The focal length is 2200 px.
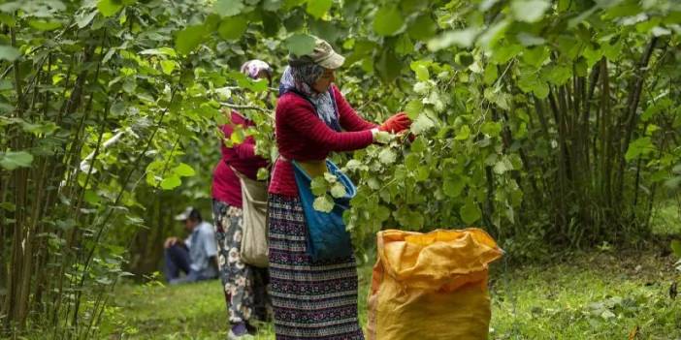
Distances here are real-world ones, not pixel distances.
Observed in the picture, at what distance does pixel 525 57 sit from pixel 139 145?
4918 mm

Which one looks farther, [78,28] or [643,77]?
[643,77]

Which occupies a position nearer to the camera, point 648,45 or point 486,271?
point 486,271

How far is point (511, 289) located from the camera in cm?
1406

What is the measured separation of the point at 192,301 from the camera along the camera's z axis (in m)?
21.6

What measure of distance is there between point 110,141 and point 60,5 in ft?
14.9

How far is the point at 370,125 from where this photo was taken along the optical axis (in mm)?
10195

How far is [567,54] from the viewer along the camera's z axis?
236 inches

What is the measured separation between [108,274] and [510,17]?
18.2 ft

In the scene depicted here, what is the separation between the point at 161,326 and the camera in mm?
16297

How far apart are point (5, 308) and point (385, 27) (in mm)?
4472

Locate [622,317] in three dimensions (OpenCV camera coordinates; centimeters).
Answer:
(133, 70, 1040)

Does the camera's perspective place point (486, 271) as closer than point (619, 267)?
Yes

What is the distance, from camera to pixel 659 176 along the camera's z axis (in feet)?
29.6

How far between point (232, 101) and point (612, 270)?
3.08 metres

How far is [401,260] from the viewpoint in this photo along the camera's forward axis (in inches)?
335

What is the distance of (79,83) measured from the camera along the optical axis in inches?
357

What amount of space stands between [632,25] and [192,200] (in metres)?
27.3

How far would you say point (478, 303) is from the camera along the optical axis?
8687 mm

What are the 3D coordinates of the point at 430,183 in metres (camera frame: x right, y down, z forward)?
(0.48, 0.07, 11.82)

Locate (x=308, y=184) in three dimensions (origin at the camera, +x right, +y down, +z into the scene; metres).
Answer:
(-0.14, 0.06, 9.67)
